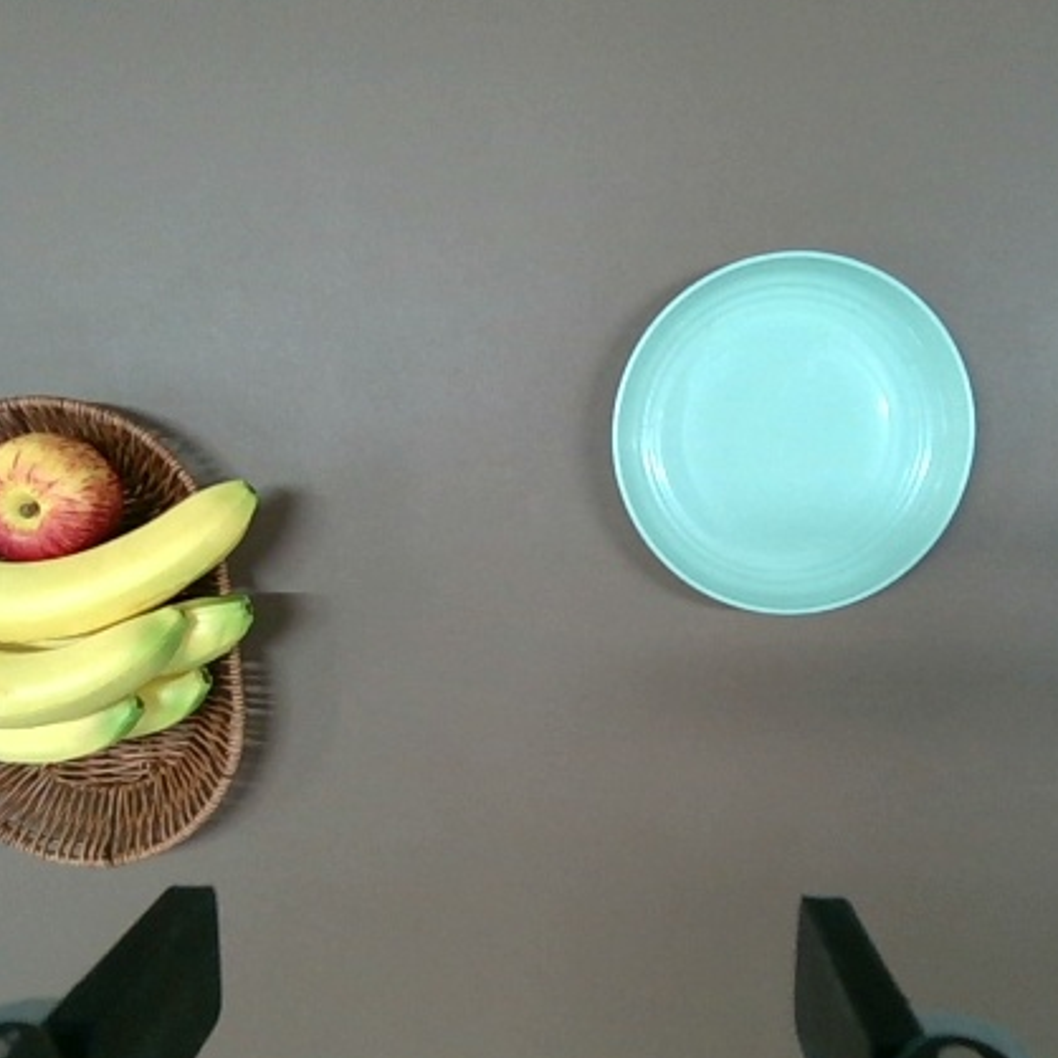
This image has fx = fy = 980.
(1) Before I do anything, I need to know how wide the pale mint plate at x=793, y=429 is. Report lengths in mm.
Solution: 199 mm
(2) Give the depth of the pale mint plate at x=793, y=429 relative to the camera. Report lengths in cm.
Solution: 56.0 cm
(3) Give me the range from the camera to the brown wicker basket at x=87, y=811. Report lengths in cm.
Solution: 60.1 cm
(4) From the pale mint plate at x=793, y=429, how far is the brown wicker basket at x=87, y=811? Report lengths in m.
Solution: 0.485 m
